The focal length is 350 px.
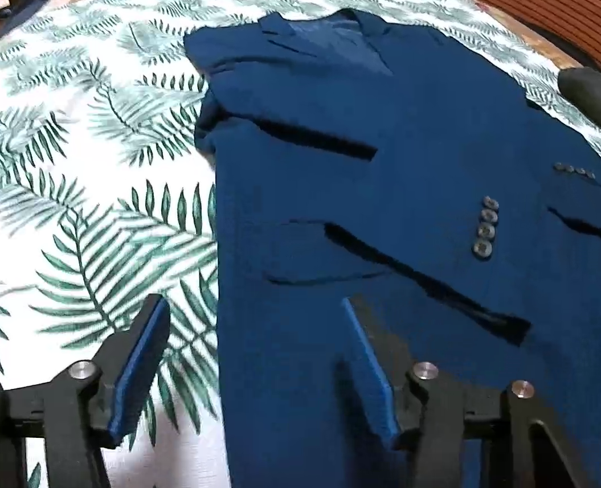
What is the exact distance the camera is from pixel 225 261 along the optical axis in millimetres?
171

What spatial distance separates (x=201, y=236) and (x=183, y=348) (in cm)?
7.3

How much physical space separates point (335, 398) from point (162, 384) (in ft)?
0.236

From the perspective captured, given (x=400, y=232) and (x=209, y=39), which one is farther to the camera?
(x=209, y=39)

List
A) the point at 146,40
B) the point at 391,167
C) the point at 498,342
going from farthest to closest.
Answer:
the point at 146,40, the point at 391,167, the point at 498,342

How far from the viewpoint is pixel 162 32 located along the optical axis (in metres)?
0.431

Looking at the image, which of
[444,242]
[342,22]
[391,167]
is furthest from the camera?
[342,22]

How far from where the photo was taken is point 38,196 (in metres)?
0.204

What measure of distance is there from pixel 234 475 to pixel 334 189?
170 millimetres

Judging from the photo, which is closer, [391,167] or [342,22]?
[391,167]

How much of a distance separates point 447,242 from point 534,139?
242mm

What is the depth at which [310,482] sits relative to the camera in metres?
0.112

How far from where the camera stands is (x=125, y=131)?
270 millimetres

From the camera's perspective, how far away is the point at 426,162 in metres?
0.254

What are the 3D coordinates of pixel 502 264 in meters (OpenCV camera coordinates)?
(0.125, 0.014, 0.191)

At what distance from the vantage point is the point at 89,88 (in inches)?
12.01

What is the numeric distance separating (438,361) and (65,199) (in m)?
0.253

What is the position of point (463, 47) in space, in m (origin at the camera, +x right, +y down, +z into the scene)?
(0.282, -0.314, 0.474)

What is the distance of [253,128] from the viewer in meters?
0.256

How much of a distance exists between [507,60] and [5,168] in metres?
0.785

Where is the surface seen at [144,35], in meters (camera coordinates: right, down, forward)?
(-0.225, -0.311, 0.419)

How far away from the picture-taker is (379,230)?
195 millimetres

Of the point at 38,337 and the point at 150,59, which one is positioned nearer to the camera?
the point at 38,337
